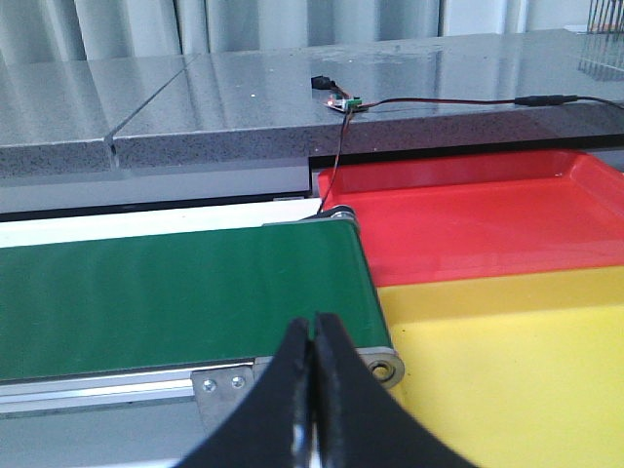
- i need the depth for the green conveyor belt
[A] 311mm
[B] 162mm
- A
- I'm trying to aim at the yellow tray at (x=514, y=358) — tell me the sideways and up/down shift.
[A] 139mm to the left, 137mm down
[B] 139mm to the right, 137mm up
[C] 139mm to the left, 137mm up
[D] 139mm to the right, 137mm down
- D
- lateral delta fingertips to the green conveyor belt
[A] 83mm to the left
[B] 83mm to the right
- A
